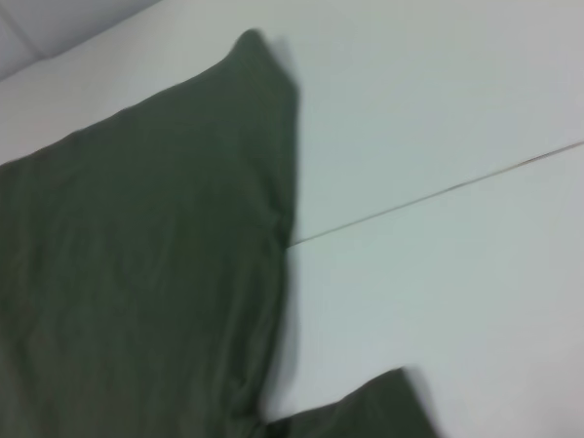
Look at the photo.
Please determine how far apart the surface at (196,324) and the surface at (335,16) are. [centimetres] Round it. Best guess: 35 cm.
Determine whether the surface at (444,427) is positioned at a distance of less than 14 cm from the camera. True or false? False
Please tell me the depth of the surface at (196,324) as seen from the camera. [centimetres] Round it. About 38 cm from the camera.
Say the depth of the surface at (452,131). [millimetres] About 391 mm from the camera.
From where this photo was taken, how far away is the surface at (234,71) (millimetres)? The depth is 595 mm.
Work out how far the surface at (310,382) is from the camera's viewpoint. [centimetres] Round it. Estimated at 31 cm.
